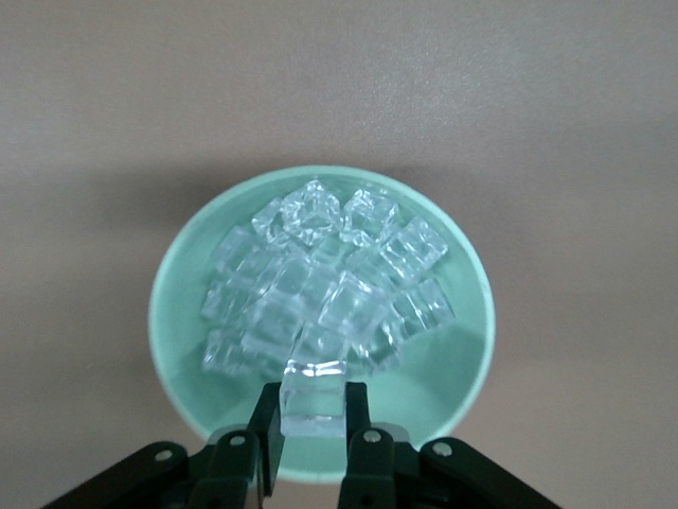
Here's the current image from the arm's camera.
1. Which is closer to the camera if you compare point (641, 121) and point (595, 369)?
point (641, 121)
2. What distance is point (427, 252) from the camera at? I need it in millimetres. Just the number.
165
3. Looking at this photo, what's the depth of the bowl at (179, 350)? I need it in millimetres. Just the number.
172
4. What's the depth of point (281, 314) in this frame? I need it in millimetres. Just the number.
180
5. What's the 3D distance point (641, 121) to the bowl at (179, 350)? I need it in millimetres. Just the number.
232
